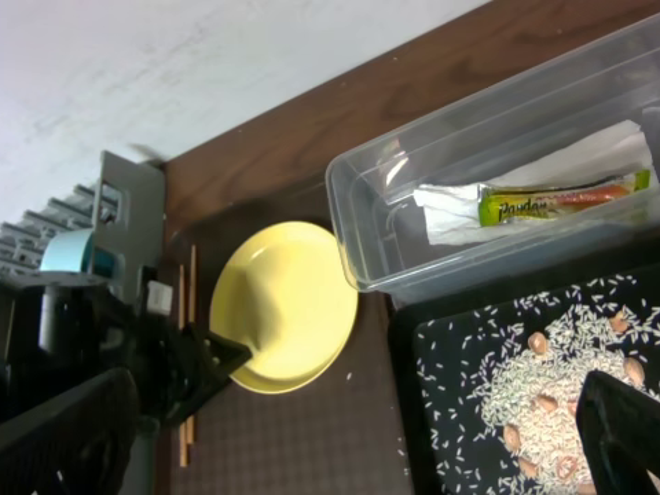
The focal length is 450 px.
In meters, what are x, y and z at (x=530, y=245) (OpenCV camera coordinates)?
(0.155, -0.002, 0.336)

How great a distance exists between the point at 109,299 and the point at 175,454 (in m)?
0.241

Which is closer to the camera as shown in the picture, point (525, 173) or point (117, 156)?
point (525, 173)

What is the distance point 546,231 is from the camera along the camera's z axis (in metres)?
0.321

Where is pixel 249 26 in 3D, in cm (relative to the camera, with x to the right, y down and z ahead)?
(-9.0, -24.9, 50.6)

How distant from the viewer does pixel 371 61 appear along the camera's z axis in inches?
22.11

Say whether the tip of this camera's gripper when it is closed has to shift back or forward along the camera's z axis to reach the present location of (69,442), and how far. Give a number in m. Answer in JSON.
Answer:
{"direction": "back", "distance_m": 0.018}

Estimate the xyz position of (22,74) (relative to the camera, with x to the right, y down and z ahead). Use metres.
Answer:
(-0.353, -0.199, 0.526)

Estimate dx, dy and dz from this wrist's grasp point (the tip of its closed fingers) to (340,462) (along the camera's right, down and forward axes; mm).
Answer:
(5, 164, 317)

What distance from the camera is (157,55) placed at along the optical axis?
525 mm

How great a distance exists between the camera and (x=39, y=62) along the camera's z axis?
516 mm

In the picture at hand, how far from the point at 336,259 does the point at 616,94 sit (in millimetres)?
307

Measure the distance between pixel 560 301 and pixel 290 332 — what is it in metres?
0.267

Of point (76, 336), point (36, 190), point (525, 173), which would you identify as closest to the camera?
point (76, 336)

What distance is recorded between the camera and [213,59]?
53.8 centimetres

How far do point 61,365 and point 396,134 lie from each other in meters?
0.313

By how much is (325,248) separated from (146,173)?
12.40 inches

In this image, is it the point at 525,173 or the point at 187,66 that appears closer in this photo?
the point at 525,173

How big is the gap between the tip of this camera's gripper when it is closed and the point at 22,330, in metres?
0.298

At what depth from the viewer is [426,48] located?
52.7 cm

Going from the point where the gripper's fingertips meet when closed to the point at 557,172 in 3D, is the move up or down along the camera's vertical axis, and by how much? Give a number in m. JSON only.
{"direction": "up", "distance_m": 0.101}

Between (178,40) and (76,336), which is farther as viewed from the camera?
(178,40)

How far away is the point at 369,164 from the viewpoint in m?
0.407

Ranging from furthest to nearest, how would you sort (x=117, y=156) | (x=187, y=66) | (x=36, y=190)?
(x=36, y=190)
(x=117, y=156)
(x=187, y=66)

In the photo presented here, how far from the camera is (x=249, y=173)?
23.53 inches

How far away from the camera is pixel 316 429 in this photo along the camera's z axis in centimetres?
43.3

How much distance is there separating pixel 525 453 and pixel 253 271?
1.108 feet
